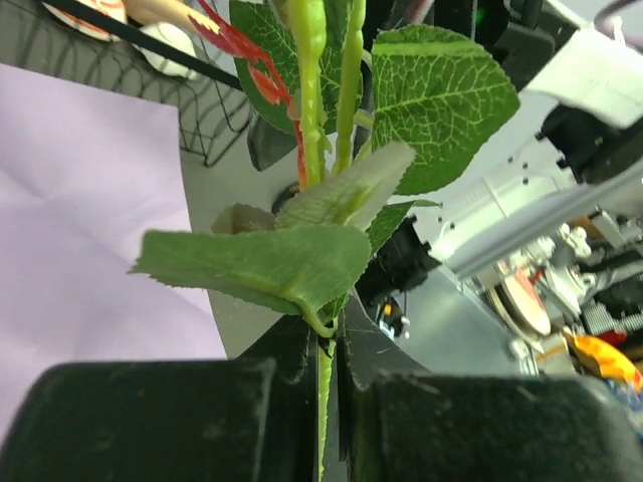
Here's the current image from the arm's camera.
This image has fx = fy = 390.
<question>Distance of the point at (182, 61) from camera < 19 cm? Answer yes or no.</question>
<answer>No.</answer>
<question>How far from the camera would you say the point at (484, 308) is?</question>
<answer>93.4 cm.</answer>
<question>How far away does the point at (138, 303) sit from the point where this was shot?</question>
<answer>38.3 cm.</answer>
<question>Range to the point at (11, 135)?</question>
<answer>34.6 cm.</answer>
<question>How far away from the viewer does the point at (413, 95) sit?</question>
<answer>10.2 cm.</answer>
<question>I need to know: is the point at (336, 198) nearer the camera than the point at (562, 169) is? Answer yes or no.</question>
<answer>Yes.</answer>
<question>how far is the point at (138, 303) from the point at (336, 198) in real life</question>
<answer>36.3 cm.</answer>
